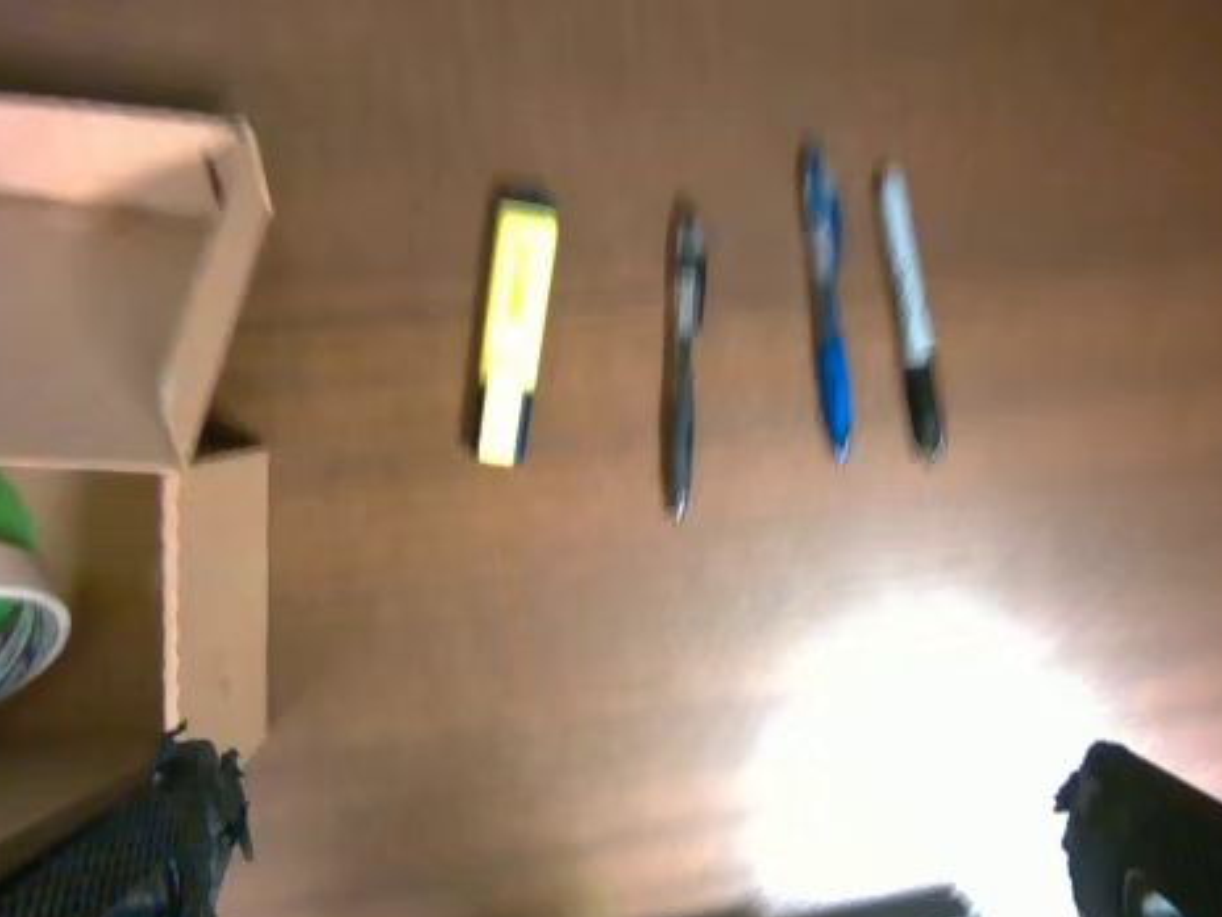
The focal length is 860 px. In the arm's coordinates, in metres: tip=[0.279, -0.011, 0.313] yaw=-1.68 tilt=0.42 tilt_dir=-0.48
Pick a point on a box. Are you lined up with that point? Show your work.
Box: pixel (43, 225)
Spot straight below the gripper: (550, 521)
Error right in the image ≈ -0.198 m
Error up in the image ≈ 0.121 m
Image right, in the arm's axes = (cos(yaw), sin(yaw)) = (cos(-1.68), sin(-1.68)) = (-0.109, -0.994)
Image up, in the arm's axes = (-sin(yaw), cos(yaw)) = (0.994, -0.109)
Move = error right * image right + error up * image up = -0.198 * (-0.109, -0.994) + 0.121 * (0.994, -0.109) = (0.142, 0.184) m
Target = tip + move = (0.279, -0.011) + (0.142, 0.184) = (0.421, 0.173) m
Length of the move = sqrt(0.142^2 + 0.184^2) = 0.232 m
Lined up (within 0.02 m)? 0.232 >= 0.02, so no
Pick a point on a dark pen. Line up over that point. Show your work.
Dark pen: pixel (688, 227)
Spot straight below the gripper: (550, 521)
Error right in the image ≈ 0.062 m
Error up in the image ≈ 0.137 m
Image right, in the arm's axes = (cos(yaw), sin(yaw)) = (cos(-1.68), sin(-1.68)) = (-0.109, -0.994)
Image up, in the arm's axes = (-sin(yaw), cos(yaw)) = (0.994, -0.109)
Move = error right * image right + error up * image up = 0.062 * (-0.109, -0.994) + 0.137 * (0.994, -0.109) = (0.129, -0.077) m
Target = tip + move = (0.279, -0.011) + (0.129, -0.077) = (0.408, -0.088) m
Length of the move = sqrt(0.129^2 + (-0.077)^2) = 0.150 m
Lined up already (within 0.02 m)? 0.150 >= 0.02, so no
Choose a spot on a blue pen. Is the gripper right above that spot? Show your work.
Blue pen: pixel (823, 198)
Spot straight below the gripper: (550, 521)
Error right in the image ≈ 0.126 m
Error up in the image ≈ 0.153 m
Image right, in the arm's axes = (cos(yaw), sin(yaw)) = (cos(-1.68), sin(-1.68)) = (-0.109, -0.994)
Image up, in the arm's axes = (-sin(yaw), cos(yaw)) = (0.994, -0.109)
Move = error right * image right + error up * image up = 0.126 * (-0.109, -0.994) + 0.153 * (0.994, -0.109) = (0.138, -0.142) m
Target = tip + move = (0.279, -0.011) + (0.138, -0.142) = (0.417, -0.153) m
Length of the move = sqrt(0.138^2 + (-0.142)^2) = 0.198 m
Lined up (within 0.02 m)? 0.198 >= 0.02, so no
